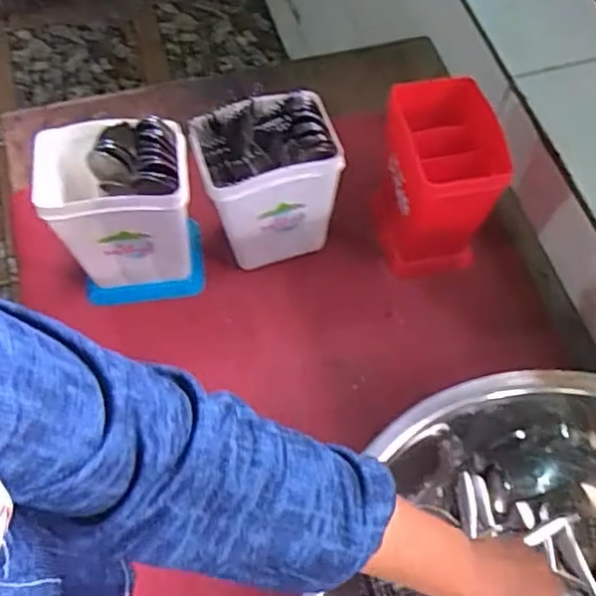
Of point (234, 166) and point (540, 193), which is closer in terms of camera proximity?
point (234, 166)

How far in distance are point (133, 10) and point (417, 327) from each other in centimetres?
143.9

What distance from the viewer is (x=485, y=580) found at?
0.424 metres

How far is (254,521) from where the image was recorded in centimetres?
34.1

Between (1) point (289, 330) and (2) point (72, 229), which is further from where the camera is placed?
(1) point (289, 330)

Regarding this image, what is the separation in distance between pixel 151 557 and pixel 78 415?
0.328 ft

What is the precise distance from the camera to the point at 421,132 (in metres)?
0.619

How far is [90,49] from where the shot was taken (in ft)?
5.615

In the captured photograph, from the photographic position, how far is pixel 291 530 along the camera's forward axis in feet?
1.137

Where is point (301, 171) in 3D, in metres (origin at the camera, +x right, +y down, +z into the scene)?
(0.004, -0.110, 0.573)

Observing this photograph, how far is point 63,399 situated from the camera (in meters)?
0.271

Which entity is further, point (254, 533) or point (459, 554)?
point (459, 554)

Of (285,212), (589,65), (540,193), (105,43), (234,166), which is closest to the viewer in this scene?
(234,166)

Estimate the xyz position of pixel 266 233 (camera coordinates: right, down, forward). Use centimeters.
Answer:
(-3.0, -6.4, 64.8)

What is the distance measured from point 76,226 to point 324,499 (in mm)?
342

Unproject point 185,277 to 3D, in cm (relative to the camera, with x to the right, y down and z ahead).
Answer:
(-11.4, -2.2, 68.3)

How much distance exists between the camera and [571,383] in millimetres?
501

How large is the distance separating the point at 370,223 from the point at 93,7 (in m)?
1.376

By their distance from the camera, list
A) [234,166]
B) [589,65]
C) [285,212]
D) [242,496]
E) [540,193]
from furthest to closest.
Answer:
[540,193] → [589,65] → [285,212] → [234,166] → [242,496]

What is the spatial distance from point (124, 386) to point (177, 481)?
54mm

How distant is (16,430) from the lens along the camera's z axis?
25.4 centimetres

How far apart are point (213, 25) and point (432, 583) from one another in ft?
5.282

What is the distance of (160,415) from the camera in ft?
1.017
